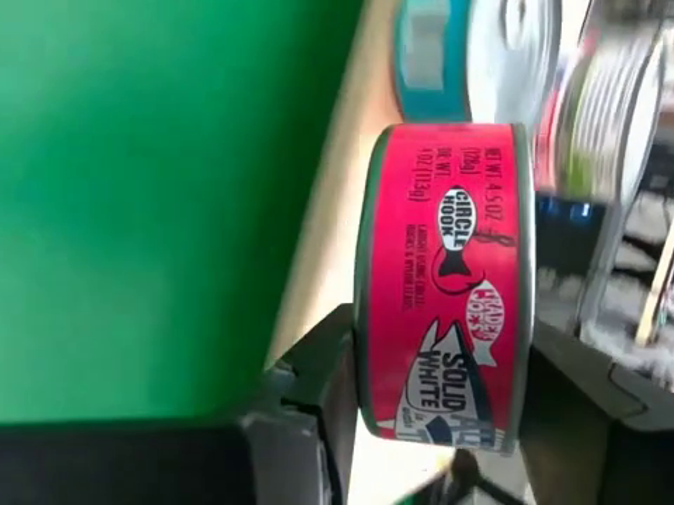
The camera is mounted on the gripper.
Need the closer of pixel (639, 239) and pixel (117, 312) to the camera.
pixel (117, 312)
Depth to pixel (358, 389), please. Use millimetres. No need to be exact. Leave out the unit.
90
Quick one: depth of pixel (562, 400)? Use millimetres. No need to be exact. Leave out the unit.
69
Pixel (636, 302) or pixel (143, 181): which one is nearer the camera?
pixel (143, 181)
Depth estimate for pixel (604, 234), please. Use millimetres. No need to be exact. Leave out the unit.
2411
How much distance lies between pixel (604, 234) and pixel (562, 400), point to point? Use millimetres. No need to be exact. Leave out the unit.
2759
